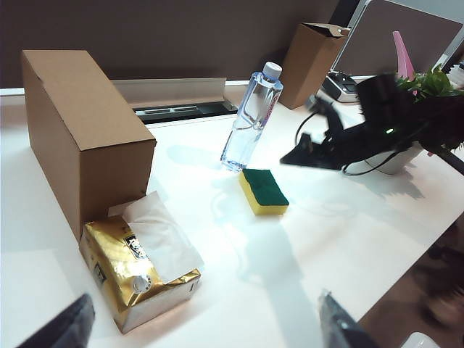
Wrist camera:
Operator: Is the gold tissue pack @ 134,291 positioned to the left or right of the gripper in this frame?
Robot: left
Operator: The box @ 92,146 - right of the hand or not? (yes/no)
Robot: No
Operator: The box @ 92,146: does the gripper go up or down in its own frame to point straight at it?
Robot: down
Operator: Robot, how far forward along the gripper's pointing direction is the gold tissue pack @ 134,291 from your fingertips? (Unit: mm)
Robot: 200
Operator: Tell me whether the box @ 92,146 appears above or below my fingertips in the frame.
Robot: Above
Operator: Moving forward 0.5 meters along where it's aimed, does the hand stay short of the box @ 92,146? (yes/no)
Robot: No
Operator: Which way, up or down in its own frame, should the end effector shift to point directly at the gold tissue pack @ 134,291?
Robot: down
